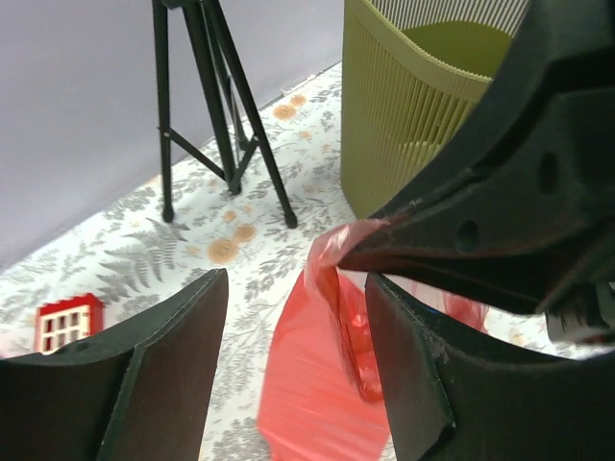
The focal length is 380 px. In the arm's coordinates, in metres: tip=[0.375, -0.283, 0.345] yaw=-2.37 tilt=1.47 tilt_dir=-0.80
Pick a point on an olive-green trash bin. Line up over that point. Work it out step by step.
Olive-green trash bin: at (421, 60)
Spot straight below the gripper: (299, 413)
Gap right in the picture ≈ 0.086 m
Gap up in the picture ≈ 0.182 m
Picture right, in the arm's axes = (cos(yaw), sin(yaw)) = (cos(-2.37), sin(-2.37)) = (-0.717, -0.697)
Picture up, in the arm's axes = (-sin(yaw), cos(yaw)) = (0.697, -0.717)
Move = gap right * picture right + gap up * picture up = 0.086 * (-0.717, -0.697) + 0.182 * (0.697, -0.717) = (0.065, -0.190) m
New position = tip + move = (0.375, -0.283) + (0.065, -0.190) = (0.440, -0.473) m
Distance to move = sqrt(0.065^2 + (-0.190)^2) = 0.201 m
Lined up to begin with (within 0.02 m)? 0.201 >= 0.02, so no
